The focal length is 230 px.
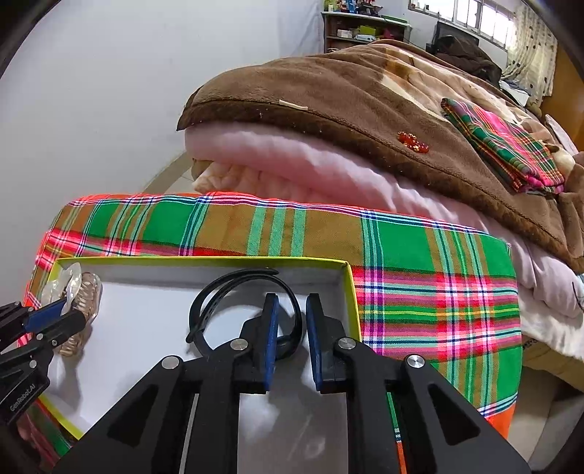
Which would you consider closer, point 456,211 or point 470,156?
point 456,211

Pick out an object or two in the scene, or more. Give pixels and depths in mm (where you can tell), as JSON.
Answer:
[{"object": "brown blanket", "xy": [329, 91], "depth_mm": 278}, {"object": "folded plaid cloth", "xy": [504, 146]}, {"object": "black looped band", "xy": [204, 303]}]

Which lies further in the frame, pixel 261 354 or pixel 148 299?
pixel 148 299

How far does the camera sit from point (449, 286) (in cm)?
13.6

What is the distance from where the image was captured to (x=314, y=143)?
251mm

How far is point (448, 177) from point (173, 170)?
42.21 inches

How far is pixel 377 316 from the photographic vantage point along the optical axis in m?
0.13

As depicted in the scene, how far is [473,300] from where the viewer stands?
5.05 inches

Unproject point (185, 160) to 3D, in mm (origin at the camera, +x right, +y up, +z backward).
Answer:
(-516, 415, -965)

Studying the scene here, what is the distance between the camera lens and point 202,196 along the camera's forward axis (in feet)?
0.62

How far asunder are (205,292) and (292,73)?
35.1 cm

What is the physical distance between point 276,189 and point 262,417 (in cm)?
27.6

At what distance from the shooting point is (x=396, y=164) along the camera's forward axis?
0.24 metres

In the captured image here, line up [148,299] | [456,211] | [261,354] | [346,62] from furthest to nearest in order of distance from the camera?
[346,62], [456,211], [148,299], [261,354]

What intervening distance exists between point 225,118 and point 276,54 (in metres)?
1.34

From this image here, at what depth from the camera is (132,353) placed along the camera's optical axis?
0.12 meters

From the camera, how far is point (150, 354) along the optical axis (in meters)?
0.12

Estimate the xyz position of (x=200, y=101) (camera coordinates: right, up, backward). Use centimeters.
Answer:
(-14.6, 23.3, -29.0)
